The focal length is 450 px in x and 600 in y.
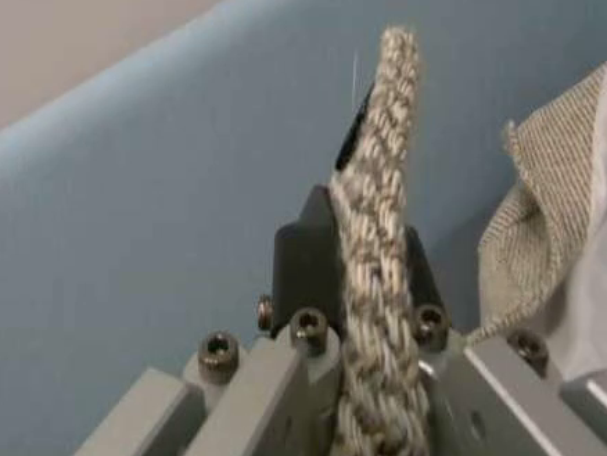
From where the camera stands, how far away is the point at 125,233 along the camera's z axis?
57.1cm

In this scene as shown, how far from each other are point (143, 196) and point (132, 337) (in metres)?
0.147

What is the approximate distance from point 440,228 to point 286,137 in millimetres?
279

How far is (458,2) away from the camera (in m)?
0.651

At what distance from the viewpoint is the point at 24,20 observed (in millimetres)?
603

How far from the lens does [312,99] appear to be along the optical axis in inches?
24.09

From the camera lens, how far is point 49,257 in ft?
1.802

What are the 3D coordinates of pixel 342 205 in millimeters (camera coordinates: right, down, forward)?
(11, -5, 125)

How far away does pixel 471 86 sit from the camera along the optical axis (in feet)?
2.252

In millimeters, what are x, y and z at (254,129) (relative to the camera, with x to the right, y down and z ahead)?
(-66, -98, 596)

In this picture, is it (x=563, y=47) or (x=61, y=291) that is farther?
(x=563, y=47)

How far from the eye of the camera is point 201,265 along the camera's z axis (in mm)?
610

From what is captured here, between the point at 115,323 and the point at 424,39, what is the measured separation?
523mm

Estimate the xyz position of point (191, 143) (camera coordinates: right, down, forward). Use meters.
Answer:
(-0.145, -0.082, 0.575)

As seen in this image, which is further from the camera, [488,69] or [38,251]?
[488,69]

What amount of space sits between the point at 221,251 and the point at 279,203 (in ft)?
0.311

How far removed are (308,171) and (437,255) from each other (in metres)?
0.234

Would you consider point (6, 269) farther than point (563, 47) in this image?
No

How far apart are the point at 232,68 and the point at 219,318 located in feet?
0.843

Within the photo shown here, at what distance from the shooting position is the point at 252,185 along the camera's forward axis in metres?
0.610

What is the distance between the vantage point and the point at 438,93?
67.1 centimetres
